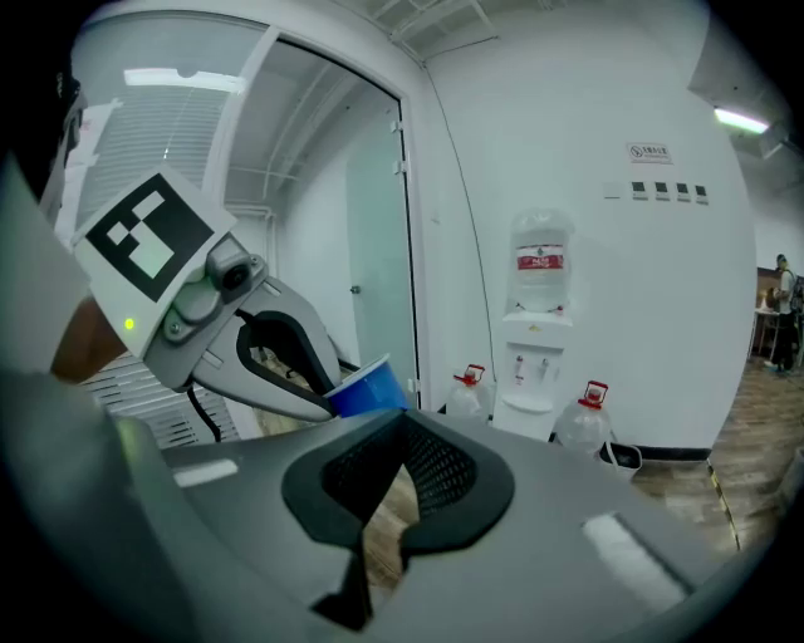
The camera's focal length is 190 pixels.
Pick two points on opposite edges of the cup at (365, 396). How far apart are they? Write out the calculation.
True size: about 5.4 cm
Endpoints: (335, 412), (398, 381)
Size in the image = sqrt((398 - 335)^2 + (412 - 381)^2) = 70 px
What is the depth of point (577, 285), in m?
0.70
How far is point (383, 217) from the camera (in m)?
1.22
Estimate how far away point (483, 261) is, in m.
1.06
